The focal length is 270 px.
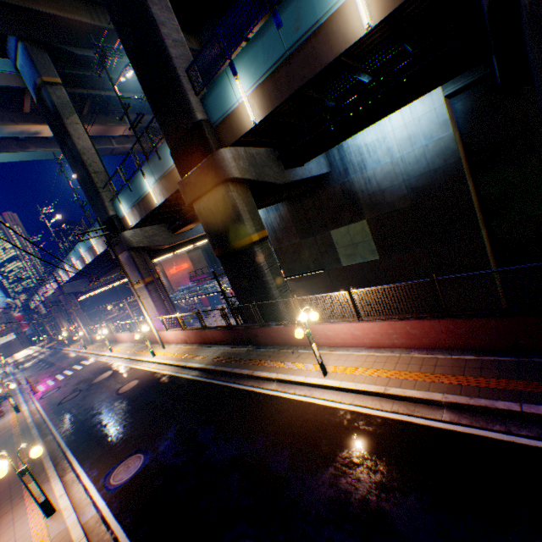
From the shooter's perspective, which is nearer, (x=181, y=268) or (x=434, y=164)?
(x=434, y=164)

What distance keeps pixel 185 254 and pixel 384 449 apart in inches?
2331

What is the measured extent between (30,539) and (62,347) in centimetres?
4604

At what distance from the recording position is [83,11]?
798 inches

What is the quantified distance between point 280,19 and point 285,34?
0.46 metres

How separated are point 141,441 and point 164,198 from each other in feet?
44.6

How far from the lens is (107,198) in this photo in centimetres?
2230

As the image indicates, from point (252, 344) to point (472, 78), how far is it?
55.9 feet

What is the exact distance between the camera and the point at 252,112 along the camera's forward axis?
1134 centimetres

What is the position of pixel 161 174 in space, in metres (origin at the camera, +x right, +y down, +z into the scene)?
(-6.81, -5.97, 16.83)

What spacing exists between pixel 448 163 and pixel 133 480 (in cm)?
1993

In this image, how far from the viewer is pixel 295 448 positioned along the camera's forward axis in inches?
273

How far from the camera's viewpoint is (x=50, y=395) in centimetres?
2066

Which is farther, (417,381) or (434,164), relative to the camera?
(434,164)

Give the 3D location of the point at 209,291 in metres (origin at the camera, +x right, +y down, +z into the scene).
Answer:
(-12.32, 4.16, 54.38)

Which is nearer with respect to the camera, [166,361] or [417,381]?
[417,381]

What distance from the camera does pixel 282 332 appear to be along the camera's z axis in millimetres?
11914

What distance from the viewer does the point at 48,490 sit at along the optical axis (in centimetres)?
905

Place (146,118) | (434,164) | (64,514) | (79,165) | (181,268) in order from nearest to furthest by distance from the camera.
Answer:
(64,514) < (434,164) < (79,165) < (146,118) < (181,268)

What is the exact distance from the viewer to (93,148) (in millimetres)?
22203

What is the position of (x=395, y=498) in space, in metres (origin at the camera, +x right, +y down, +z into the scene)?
(2.28, 4.19, 4.99)

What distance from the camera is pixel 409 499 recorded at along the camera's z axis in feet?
16.0

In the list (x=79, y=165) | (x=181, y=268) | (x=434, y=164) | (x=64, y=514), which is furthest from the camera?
(x=181, y=268)
